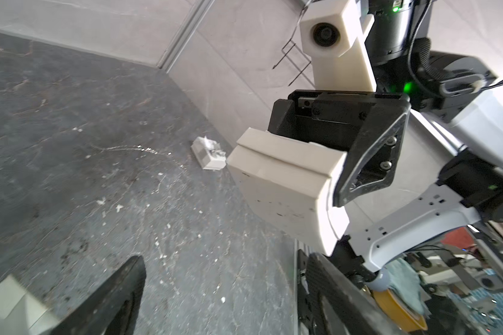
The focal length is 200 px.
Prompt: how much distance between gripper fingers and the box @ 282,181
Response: 54mm

